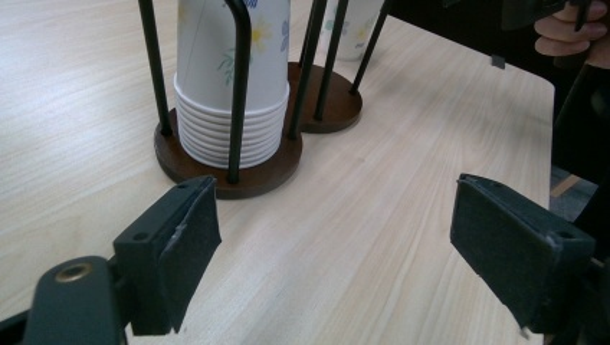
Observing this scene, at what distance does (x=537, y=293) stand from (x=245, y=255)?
0.145m

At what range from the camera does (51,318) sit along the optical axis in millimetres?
48

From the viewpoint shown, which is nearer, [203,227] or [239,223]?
[203,227]

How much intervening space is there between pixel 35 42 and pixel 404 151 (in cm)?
35.5

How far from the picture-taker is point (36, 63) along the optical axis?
0.873 ft

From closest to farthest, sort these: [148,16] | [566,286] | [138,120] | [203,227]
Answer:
1. [566,286]
2. [203,227]
3. [148,16]
4. [138,120]

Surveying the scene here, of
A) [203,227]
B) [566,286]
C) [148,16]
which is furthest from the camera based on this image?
[148,16]

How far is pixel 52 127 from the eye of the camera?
22.0cm

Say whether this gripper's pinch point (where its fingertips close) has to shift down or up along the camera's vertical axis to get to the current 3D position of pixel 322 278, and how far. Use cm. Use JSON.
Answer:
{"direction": "down", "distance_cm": 5.3}

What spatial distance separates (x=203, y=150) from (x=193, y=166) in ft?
0.047

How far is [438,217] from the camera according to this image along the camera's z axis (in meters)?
0.229

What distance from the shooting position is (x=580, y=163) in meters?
1.250

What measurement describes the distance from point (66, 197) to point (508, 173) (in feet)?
1.131

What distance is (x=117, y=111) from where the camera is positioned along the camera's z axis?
244 mm

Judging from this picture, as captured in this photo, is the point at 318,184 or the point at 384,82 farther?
the point at 384,82

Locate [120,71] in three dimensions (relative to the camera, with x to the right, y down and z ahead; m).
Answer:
(-0.168, -0.093, 0.282)

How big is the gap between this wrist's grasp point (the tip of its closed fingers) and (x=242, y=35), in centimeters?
7.4

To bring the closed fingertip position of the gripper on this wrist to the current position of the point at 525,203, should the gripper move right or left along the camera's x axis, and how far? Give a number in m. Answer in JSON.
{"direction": "right", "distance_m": 0.042}

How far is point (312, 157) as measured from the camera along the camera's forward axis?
0.250 metres

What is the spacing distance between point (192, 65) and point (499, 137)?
1.024 feet

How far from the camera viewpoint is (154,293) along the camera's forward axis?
64mm

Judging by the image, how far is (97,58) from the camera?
289mm

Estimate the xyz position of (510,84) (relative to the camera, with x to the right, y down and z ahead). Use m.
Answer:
(0.287, -0.125, 0.434)

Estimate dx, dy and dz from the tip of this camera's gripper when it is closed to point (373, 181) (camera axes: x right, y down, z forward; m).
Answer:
(0.043, 0.000, 0.130)

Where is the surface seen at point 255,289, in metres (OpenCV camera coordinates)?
(-0.027, 0.063, 0.167)

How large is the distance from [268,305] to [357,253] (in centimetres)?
6.4

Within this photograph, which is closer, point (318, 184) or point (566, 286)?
point (566, 286)
